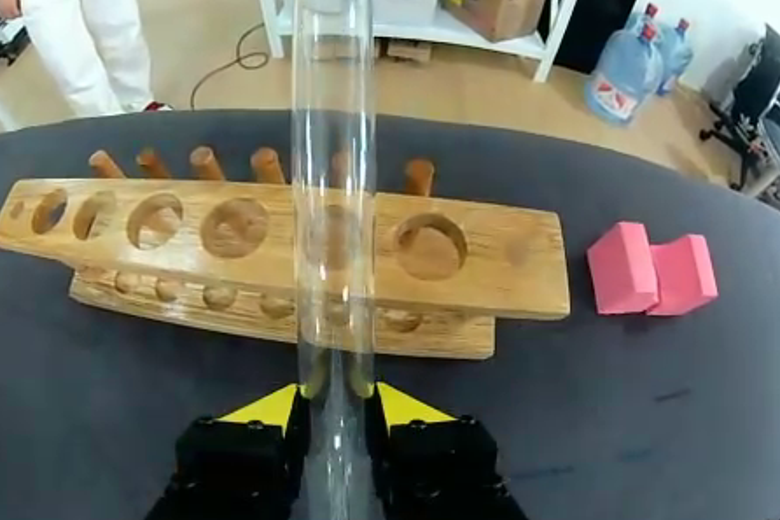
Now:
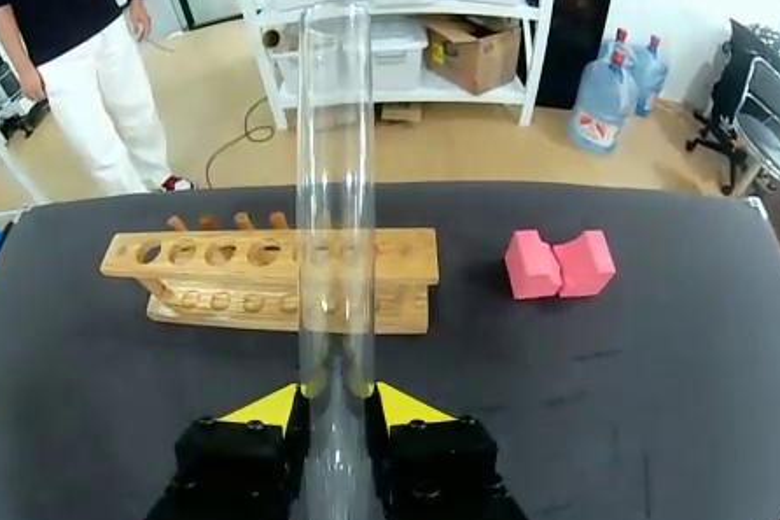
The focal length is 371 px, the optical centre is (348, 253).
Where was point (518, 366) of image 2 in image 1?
[593, 408]
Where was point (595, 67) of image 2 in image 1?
[622, 36]
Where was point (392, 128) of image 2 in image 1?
[397, 66]
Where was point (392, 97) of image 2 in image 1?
[401, 33]
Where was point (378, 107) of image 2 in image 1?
[384, 43]
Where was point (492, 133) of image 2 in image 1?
[504, 84]
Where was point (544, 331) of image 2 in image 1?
[625, 360]
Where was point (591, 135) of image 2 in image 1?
[609, 104]
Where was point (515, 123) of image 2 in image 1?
[529, 78]
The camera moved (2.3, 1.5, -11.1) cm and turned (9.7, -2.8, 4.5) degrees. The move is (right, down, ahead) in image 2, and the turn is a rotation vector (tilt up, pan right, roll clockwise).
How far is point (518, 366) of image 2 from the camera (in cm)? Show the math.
Match in image 1: (593, 408)
Lens distortion: too large to triangulate
Depth by eye ~ 24.7 cm
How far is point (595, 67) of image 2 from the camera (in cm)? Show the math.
Match in image 1: (622, 36)
Lens distortion: too large to triangulate
Depth by eye ~ 115.3 cm
